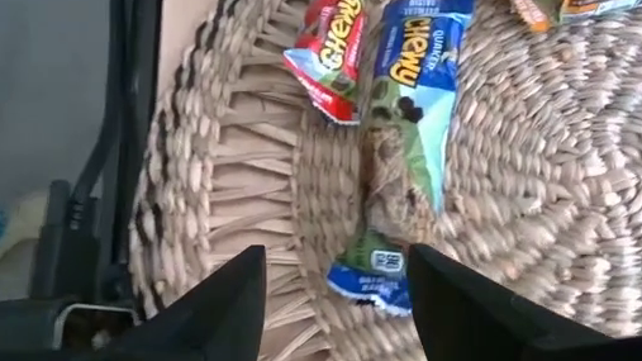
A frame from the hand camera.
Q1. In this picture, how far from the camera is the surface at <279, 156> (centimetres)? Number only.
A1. 17.1

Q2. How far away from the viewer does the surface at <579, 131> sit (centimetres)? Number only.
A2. 17.5

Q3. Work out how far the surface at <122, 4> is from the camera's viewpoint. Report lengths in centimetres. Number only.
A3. 20.6

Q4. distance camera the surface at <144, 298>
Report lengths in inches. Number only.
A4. 5.9

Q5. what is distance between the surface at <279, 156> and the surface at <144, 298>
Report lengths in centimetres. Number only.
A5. 7.6

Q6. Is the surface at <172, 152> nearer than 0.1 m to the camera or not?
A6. no

